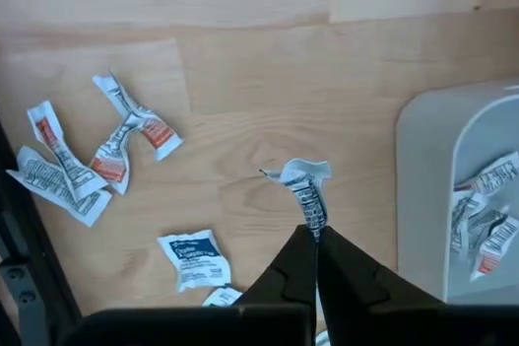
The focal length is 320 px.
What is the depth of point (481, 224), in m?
0.247
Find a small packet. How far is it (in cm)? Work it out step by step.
Pixel: (494, 245)
Edges: (474, 280), (512, 217)
Span in pixels = √((512 − 474)² + (280 − 217)²) = 74 px
Actual span ≈ 6.0 cm
Depth = focal length × actual span ÷ span in pixels = 320 × 6.0 ÷ 74 = 25.9 cm
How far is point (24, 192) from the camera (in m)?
0.206
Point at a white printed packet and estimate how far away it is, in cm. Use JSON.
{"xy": [191, 249], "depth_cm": 23.6}
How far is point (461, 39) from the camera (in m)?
0.198
